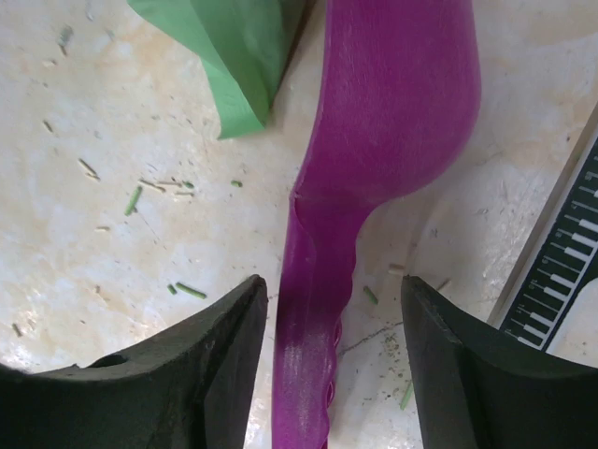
Q1. Is the purple plastic scoop near (397, 111) closer to the image's right edge than to its left edge?
a: yes
b: no
A1. a: yes

Q2. If the purple plastic scoop near (397, 111) must end up exactly halfway across the photo, which way does it travel, left or right?
a: left
b: right
A2. a: left

